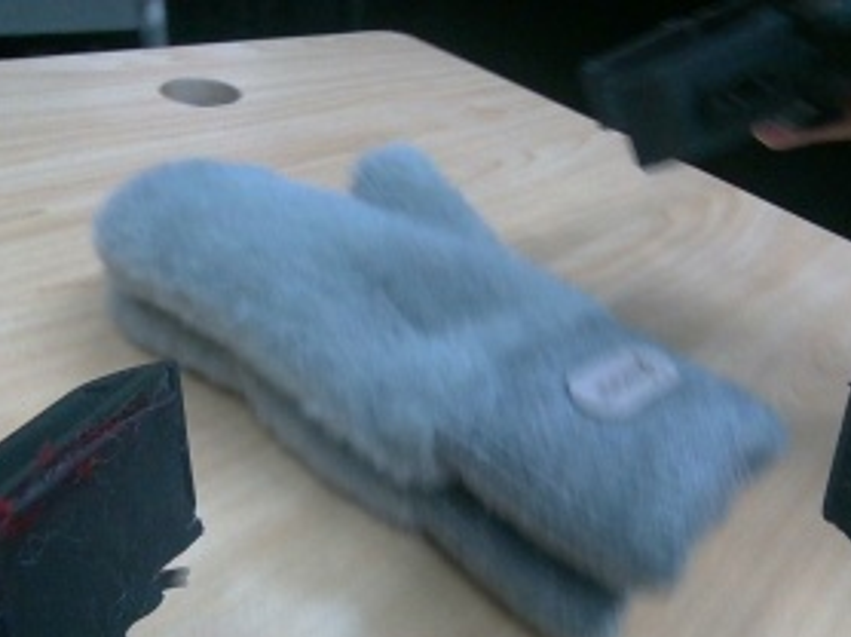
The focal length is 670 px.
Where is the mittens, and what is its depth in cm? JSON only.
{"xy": [411, 350], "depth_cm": 19.7}
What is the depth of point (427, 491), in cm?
19.2
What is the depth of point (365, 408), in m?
0.19
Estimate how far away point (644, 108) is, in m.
0.17
